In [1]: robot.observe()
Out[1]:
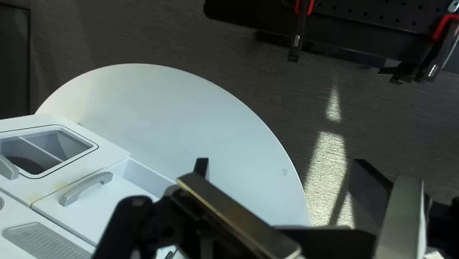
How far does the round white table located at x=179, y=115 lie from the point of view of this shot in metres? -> 0.729 m.
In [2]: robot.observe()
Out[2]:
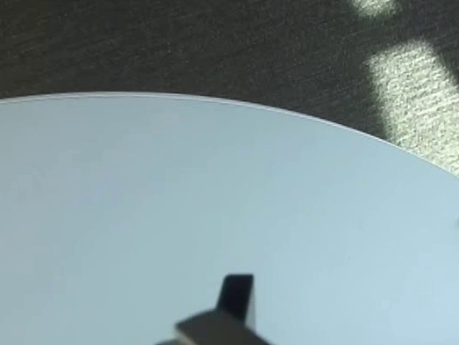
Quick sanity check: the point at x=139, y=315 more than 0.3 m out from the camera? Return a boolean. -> True
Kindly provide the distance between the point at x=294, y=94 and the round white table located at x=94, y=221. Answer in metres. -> 0.788 m.
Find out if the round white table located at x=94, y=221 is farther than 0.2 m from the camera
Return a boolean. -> True
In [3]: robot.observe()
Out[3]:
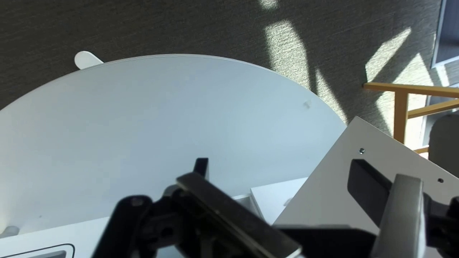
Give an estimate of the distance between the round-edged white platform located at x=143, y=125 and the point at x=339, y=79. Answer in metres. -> 1.202 m.
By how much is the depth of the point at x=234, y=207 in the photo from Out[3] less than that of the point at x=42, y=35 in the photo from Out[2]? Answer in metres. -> 1.007 m.
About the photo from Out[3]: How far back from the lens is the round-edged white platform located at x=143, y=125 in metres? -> 0.474 m.
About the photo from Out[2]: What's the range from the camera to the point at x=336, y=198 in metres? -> 0.440 m.
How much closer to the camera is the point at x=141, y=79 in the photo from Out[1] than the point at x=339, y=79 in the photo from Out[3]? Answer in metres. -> 0.660 m.
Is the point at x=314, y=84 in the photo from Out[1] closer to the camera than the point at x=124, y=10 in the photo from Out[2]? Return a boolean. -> False
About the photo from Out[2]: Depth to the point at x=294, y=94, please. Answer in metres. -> 1.166 m.
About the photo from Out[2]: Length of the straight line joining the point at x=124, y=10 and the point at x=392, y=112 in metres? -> 0.509 m.
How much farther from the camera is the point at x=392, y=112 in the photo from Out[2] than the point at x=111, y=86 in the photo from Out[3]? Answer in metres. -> 0.764 m.
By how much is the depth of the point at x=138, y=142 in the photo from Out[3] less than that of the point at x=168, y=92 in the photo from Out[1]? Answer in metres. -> 0.237 m.
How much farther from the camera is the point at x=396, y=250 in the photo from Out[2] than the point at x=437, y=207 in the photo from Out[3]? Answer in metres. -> 0.340 m.
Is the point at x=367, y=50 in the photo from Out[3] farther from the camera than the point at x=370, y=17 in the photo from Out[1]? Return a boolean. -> True
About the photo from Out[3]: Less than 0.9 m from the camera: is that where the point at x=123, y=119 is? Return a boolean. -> True
